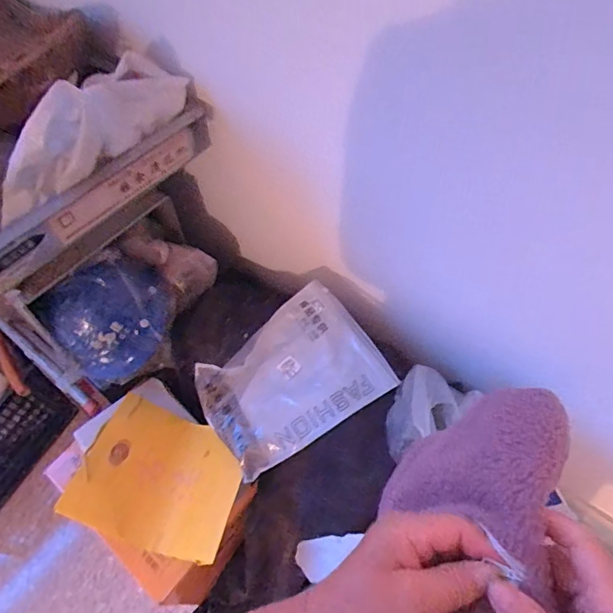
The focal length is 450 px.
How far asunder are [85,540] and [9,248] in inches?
35.83

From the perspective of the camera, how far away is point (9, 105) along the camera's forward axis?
0.614 meters

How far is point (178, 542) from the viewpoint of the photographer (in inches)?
27.99

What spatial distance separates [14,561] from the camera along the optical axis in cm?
125.5

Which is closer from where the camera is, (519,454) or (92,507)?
(519,454)

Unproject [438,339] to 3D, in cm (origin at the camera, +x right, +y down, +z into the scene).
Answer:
(23.0, 5.9, 79.1)

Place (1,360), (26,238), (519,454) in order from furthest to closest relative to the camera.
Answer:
(1,360)
(26,238)
(519,454)

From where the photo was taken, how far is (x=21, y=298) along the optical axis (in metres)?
0.697

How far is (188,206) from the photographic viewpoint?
863mm

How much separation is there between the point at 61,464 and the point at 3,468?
369mm

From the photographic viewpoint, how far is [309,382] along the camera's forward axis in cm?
70.0

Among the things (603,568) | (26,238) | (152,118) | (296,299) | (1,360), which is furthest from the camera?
(1,360)

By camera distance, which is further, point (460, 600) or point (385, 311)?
point (385, 311)

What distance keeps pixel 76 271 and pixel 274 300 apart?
366 mm

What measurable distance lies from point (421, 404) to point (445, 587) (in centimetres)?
34.2

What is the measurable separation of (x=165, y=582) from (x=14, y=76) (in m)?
0.829

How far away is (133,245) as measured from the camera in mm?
808

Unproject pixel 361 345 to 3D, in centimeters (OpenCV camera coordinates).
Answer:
(8.6, 6.1, 70.6)

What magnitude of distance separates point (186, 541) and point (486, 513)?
0.581 m

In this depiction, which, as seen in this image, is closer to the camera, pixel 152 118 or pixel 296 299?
pixel 152 118

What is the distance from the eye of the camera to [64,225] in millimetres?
612

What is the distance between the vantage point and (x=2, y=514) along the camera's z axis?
3.962 ft

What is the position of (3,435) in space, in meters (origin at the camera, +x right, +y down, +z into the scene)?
(-0.749, 0.319, 1.121)
